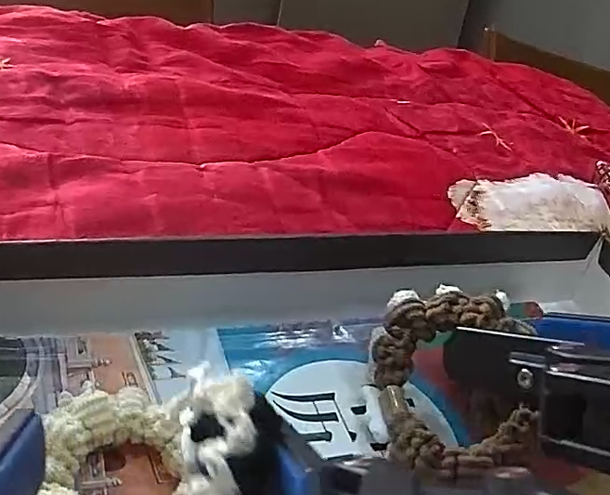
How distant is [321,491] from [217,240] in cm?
14.6

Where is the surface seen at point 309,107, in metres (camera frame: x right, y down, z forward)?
(0.005, -0.092, 0.451)

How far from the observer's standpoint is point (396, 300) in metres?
0.239

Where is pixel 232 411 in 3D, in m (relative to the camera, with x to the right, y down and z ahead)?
(-0.015, 0.034, 0.142)

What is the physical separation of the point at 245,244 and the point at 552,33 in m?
1.346

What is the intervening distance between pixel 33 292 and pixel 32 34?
29.0cm

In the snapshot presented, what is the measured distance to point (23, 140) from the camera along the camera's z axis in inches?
13.24

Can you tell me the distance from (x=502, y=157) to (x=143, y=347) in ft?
1.043

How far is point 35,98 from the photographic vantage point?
1.200ft

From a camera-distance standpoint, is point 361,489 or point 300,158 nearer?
point 361,489

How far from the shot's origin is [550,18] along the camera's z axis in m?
1.383

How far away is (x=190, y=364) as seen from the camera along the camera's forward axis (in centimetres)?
22.8

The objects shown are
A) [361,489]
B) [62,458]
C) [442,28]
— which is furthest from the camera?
[442,28]

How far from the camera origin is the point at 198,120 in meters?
0.392

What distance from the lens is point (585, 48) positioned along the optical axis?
1.298 meters

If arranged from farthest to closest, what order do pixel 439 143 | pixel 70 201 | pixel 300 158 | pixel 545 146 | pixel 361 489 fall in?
1. pixel 545 146
2. pixel 439 143
3. pixel 300 158
4. pixel 70 201
5. pixel 361 489

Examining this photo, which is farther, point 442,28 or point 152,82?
point 442,28

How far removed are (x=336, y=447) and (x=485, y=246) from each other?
0.396ft

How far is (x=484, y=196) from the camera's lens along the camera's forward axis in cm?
40.9

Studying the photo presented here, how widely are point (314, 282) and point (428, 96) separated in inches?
12.28

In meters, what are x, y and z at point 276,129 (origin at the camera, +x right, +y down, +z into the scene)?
(-0.016, -0.070, 0.409)

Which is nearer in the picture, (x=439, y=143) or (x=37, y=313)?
(x=37, y=313)

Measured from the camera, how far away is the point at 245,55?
1.614ft
